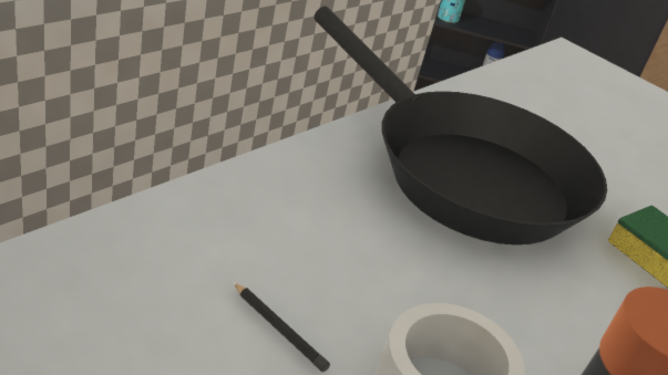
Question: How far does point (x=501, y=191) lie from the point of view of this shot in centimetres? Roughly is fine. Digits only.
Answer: 81

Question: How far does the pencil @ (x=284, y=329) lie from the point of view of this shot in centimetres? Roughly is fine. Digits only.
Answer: 58

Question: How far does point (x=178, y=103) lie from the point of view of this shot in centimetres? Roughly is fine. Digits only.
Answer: 103

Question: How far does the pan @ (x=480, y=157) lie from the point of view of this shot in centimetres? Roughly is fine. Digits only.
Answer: 86

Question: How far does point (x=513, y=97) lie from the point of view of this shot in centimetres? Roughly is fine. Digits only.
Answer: 101

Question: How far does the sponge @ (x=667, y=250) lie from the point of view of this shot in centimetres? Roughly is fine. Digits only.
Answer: 74

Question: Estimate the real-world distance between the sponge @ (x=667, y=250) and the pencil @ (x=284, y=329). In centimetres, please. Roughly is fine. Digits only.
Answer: 39

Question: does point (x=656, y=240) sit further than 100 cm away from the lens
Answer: No

